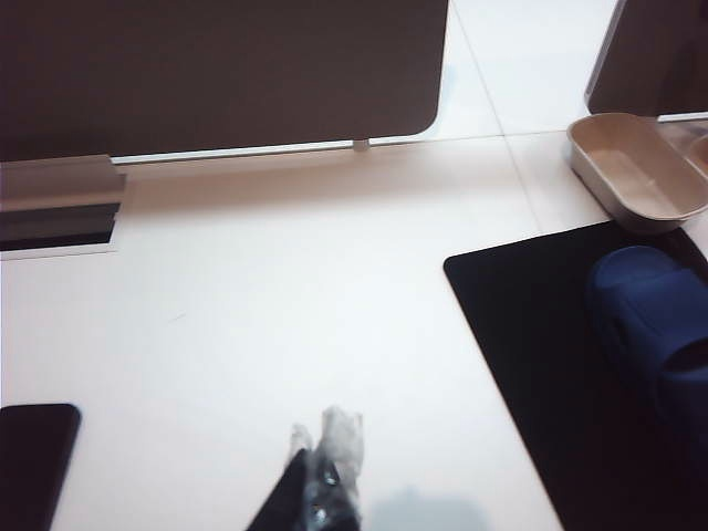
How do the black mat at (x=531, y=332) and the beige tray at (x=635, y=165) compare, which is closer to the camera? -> The black mat.
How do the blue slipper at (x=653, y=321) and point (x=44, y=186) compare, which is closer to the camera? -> The blue slipper at (x=653, y=321).
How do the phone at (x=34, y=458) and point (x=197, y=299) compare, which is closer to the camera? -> The phone at (x=34, y=458).
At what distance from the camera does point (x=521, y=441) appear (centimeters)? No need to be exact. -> Approximately 46 centimeters.
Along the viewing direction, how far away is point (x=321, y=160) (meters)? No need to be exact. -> Approximately 0.70 meters.
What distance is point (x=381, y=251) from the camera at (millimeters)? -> Approximately 595 millimeters.
